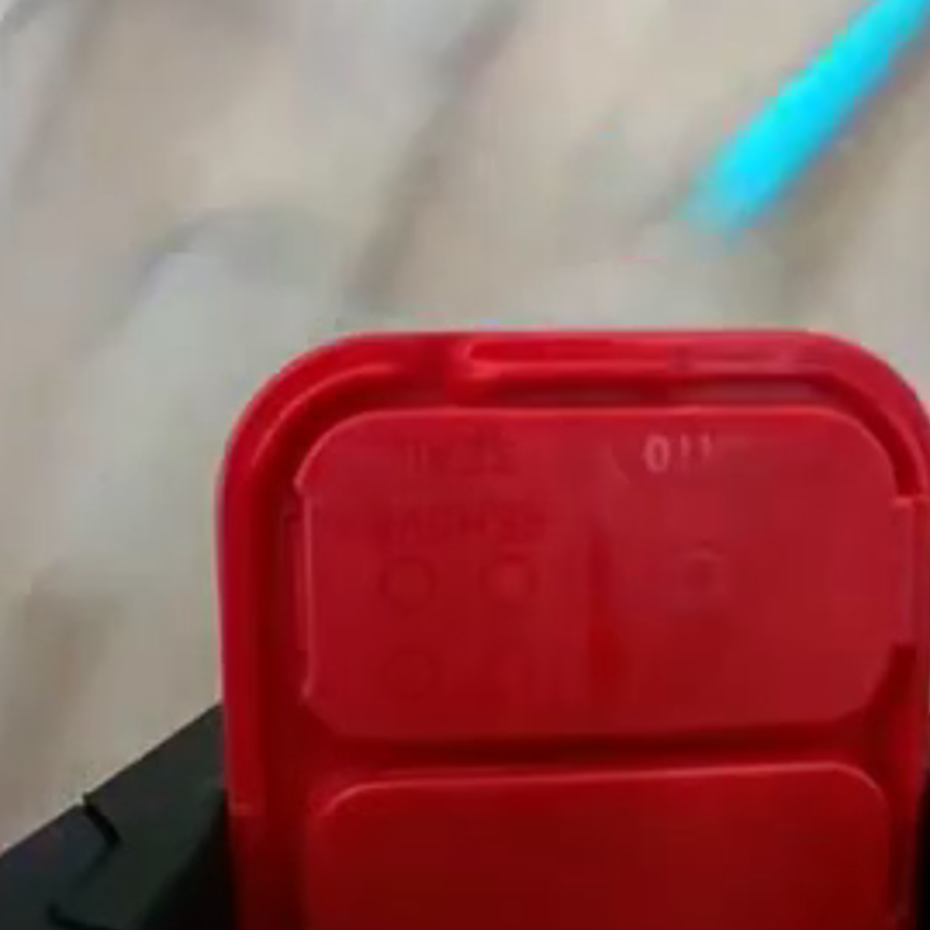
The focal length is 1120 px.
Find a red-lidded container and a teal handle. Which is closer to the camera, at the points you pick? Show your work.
Red-lidded container: pixel (579, 534), depth ≈ 7.1 cm
Teal handle: pixel (779, 146), depth ≈ 30.8 cm
Depths: 7.1 < 30.8
Closer to the camera: red-lidded container
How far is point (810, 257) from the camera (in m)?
0.320
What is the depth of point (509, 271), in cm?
30.9
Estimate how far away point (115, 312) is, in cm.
29.4
